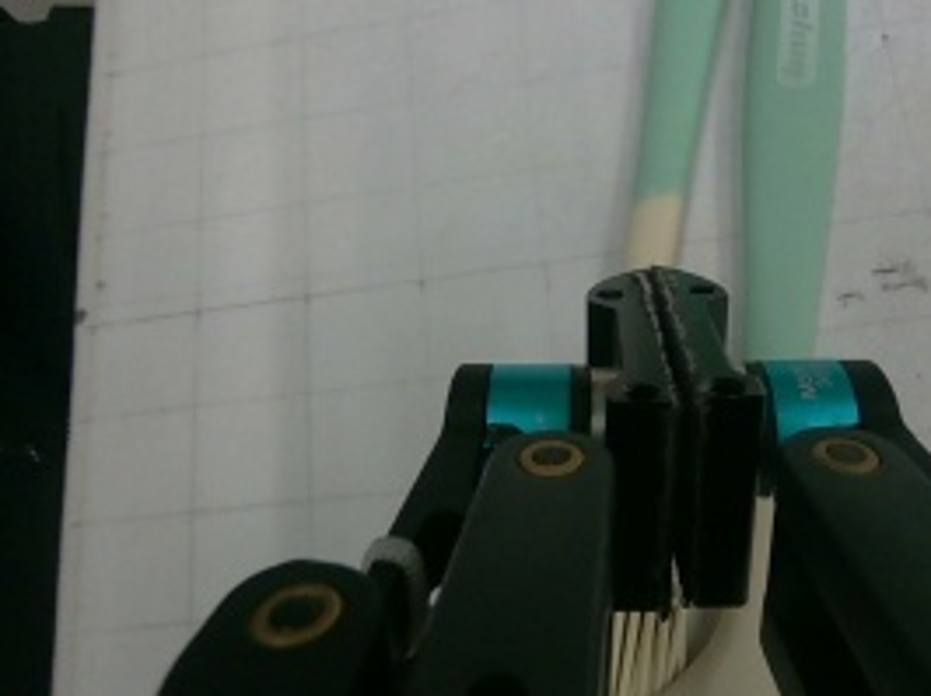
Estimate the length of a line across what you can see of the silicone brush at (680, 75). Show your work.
True size ~ 1.3 cm
Opposite edges: (647, 71), (713, 80)
Size in pixels = sqrt((713 - 647)**2 + (80 - 71)**2) = 67 px
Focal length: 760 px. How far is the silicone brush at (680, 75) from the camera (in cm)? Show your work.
Depth = focal length * true size / size in pixels = 760 * 1.3 / 67 = 14.7 cm
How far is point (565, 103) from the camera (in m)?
0.154
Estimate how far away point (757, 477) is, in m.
0.075
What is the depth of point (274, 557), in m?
0.139
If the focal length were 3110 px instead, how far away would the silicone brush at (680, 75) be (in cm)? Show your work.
Depth = focal length * true size / size in pixels = 3110 * 1.3 / 67 = 60.3 cm
